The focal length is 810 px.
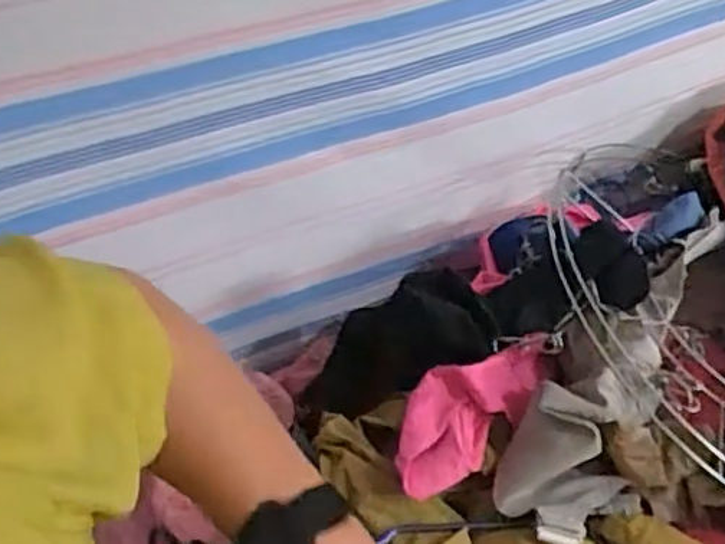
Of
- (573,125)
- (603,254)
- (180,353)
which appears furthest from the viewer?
(573,125)

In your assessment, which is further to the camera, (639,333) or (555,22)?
(555,22)

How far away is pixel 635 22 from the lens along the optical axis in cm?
69.2

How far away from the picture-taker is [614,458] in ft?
1.78

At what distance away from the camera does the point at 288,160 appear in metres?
0.62

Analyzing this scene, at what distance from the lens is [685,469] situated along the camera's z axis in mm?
553

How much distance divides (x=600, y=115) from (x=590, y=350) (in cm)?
25.1

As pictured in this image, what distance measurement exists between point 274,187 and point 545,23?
0.26 meters

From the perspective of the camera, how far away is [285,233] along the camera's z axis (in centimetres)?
65.3

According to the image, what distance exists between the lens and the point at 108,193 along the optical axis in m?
0.56

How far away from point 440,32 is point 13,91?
0.31 meters

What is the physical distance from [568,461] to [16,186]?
40.4 centimetres

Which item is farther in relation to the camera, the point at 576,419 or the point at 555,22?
the point at 555,22

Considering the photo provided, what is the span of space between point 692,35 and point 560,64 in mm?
140

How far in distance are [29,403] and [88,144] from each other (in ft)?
0.94

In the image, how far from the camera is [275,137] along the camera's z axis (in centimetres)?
60.1

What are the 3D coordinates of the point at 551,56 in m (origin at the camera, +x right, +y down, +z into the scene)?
(0.157, -0.178, 0.676)

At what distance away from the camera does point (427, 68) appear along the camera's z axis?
24.69 inches

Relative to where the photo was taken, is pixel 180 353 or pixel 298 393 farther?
pixel 298 393

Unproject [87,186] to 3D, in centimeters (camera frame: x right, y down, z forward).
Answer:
(-18.9, -5.9, 55.4)

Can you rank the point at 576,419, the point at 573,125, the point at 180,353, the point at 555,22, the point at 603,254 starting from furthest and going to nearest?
the point at 573,125 → the point at 555,22 → the point at 603,254 → the point at 576,419 → the point at 180,353

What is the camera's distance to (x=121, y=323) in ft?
1.19

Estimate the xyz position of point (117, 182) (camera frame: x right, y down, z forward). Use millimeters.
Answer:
(-171, -62, 562)
